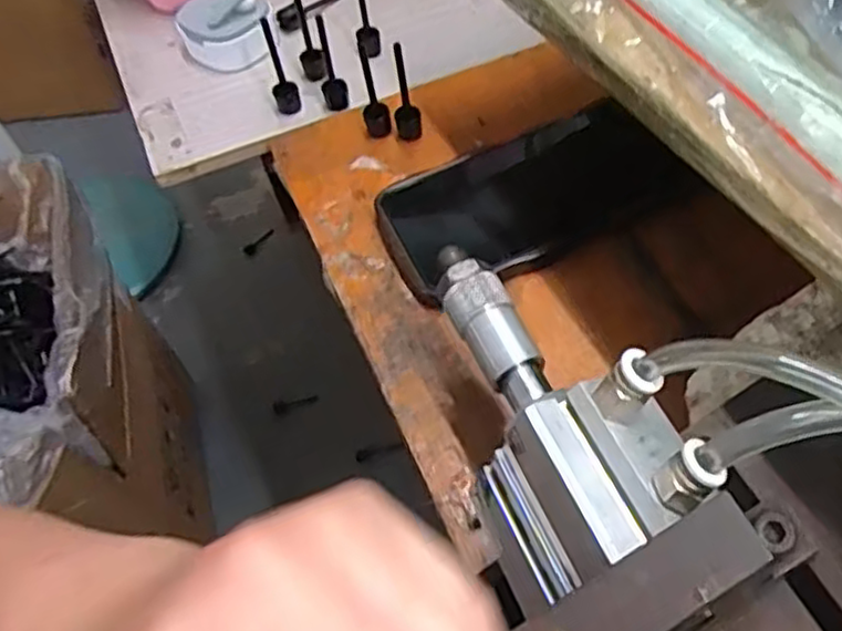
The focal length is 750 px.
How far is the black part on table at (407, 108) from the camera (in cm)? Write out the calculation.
Edge pixels: (400, 43), (410, 142)
True span ≈ 5.6 cm
Span in pixels = √((410 − 400)² + (142 − 43)²) = 100 px
Depth = focal length × true span / span in pixels = 750 × 5.6 / 100 = 42.0 cm
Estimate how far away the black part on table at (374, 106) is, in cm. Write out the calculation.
Edge pixels: (357, 46), (385, 137)
True span ≈ 5.4 cm
Span in pixels = √((385 − 357)² + (137 − 46)²) = 95 px
Depth = focal length × true span / span in pixels = 750 × 5.4 / 95 = 42.6 cm
